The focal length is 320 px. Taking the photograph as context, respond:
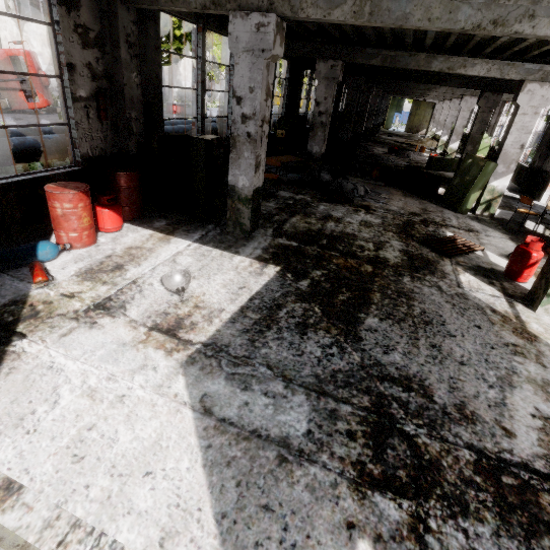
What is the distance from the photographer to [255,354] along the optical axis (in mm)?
4003

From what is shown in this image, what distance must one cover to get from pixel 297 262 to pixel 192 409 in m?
3.55

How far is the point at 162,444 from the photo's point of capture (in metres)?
2.95

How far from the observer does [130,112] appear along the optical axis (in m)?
6.82

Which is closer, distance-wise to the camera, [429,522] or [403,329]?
[429,522]

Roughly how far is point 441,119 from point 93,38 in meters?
31.7

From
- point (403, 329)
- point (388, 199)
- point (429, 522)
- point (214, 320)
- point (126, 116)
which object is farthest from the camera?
point (388, 199)

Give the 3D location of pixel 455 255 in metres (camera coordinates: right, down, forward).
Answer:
(4.04, -0.46, 7.20)

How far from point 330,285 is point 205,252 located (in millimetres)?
2404

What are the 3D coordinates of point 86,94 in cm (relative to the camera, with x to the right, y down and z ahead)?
(-358, -344, 605)

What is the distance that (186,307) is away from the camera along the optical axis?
463 centimetres

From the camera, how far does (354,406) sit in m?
3.52

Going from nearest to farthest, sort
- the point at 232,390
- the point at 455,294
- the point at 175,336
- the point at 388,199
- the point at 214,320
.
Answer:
the point at 232,390
the point at 175,336
the point at 214,320
the point at 455,294
the point at 388,199

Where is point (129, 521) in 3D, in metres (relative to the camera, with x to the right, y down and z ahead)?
(-1.04, 1.76, 2.46)

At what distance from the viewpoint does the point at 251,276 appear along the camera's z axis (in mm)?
5557

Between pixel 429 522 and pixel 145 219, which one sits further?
pixel 145 219

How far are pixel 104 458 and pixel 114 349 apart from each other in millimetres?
1289

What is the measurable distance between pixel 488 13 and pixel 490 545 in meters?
5.93

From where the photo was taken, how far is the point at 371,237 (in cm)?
773

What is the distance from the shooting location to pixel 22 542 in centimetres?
228

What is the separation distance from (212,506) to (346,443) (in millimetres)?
1289

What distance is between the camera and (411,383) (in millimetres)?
3890

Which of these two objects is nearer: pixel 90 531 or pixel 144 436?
pixel 90 531
